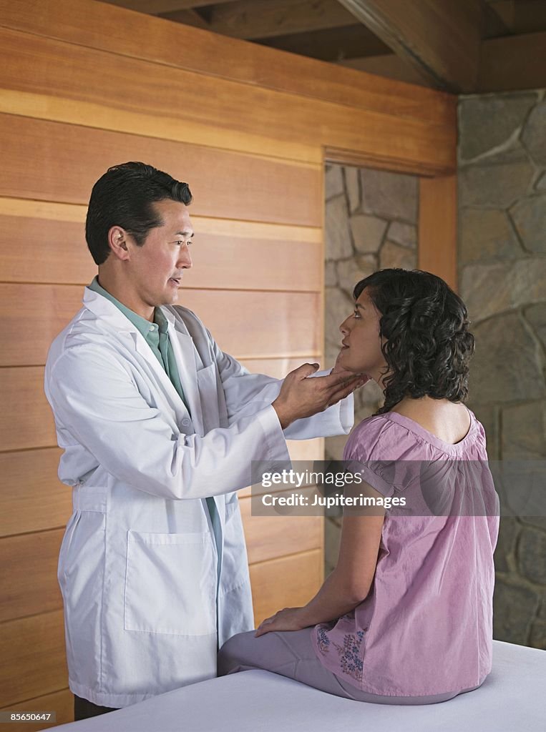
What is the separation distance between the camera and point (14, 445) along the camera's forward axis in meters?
2.35

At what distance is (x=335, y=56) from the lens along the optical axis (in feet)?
13.1

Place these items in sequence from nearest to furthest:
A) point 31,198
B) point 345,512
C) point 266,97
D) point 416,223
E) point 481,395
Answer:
point 345,512 < point 31,198 < point 266,97 < point 481,395 < point 416,223

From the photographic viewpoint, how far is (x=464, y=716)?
1.62 m

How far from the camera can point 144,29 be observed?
2607 millimetres

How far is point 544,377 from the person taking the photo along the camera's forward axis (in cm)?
356

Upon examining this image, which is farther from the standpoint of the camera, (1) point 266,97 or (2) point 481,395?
(2) point 481,395

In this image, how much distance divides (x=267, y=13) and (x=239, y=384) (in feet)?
6.75

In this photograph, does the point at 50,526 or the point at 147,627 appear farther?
the point at 50,526

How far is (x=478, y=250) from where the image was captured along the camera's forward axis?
3.70 m

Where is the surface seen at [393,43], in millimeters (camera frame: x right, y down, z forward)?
(450, -1203, 3387)

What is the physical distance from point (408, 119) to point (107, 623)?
7.66 ft

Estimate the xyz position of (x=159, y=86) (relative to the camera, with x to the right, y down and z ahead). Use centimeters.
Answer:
(-33, -82, 265)

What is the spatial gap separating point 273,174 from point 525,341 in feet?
4.21

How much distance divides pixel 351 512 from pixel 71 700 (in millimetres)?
1266

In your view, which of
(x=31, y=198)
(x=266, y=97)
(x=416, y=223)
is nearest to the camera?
(x=31, y=198)

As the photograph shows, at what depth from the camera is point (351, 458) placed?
1.69 metres

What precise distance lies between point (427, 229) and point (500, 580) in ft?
4.82

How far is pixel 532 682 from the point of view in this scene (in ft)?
5.87

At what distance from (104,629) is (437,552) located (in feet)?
2.27

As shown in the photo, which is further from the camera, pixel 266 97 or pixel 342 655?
pixel 266 97

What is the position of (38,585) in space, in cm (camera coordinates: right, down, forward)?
(-62, 58, 241)

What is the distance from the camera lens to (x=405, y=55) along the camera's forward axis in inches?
136
